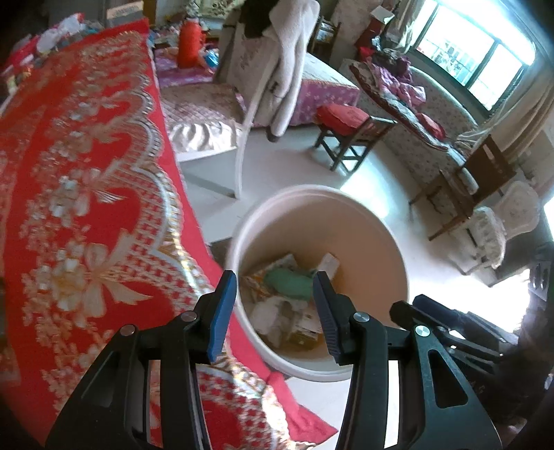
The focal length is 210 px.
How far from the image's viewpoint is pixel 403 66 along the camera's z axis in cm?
154.4

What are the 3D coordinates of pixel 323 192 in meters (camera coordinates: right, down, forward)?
(0.073, -0.049, 0.307)

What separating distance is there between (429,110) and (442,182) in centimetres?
131.8

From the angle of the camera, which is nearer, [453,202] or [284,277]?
[284,277]

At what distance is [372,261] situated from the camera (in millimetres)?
338

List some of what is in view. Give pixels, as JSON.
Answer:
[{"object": "red patterned cloth", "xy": [80, 180]}]

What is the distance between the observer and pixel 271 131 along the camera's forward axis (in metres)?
0.761

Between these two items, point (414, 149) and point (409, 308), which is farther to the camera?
point (414, 149)

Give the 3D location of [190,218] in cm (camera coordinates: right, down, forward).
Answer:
(-8.3, -0.8, 20.3)

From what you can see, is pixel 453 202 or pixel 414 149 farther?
pixel 414 149

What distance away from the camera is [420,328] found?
0.205 ft

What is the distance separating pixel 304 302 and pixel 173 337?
382 mm

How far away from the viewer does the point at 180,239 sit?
0.576 feet

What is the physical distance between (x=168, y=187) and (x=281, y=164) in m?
1.159

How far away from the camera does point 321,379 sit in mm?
178

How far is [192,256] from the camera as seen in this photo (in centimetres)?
17.6

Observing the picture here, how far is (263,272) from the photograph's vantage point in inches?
17.11

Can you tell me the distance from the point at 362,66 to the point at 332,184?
1651 mm
